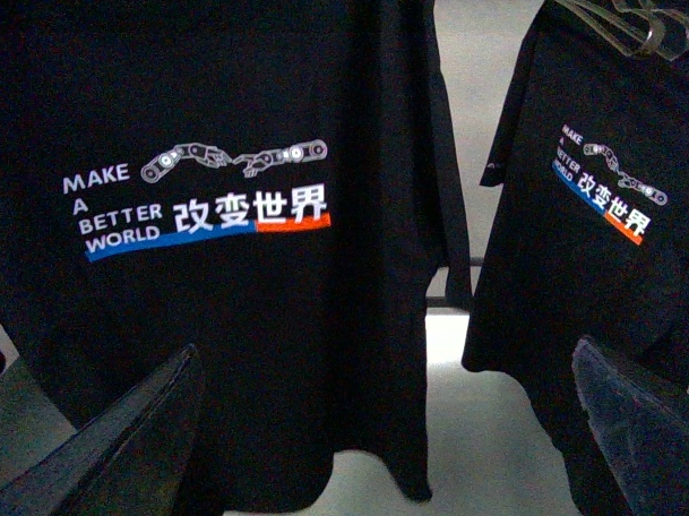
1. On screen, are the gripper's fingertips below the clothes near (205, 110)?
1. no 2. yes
2
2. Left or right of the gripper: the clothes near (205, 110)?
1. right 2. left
2
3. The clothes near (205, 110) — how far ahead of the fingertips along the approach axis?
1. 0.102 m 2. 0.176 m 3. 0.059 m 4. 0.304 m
4
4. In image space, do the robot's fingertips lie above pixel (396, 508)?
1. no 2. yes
2
